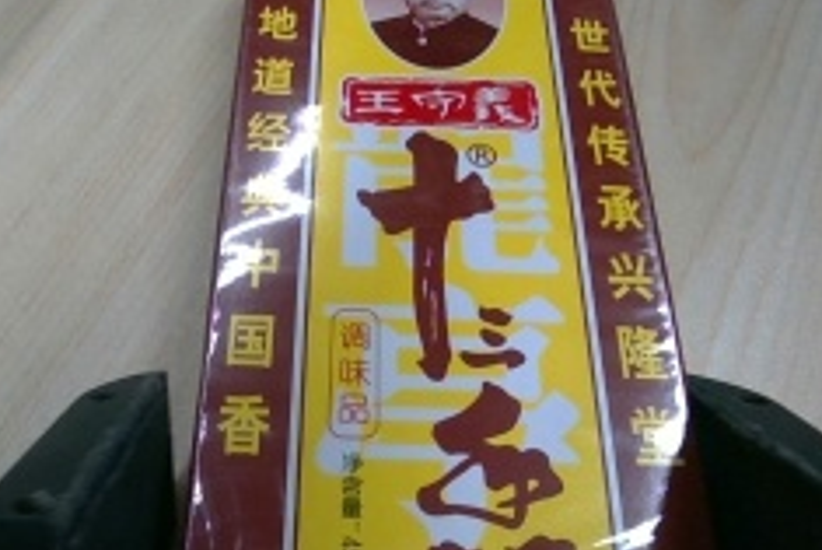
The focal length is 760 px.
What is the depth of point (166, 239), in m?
0.13
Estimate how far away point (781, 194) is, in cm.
13.7
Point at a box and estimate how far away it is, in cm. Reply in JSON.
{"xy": [445, 471], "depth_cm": 7.6}
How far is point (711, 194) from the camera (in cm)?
13.6
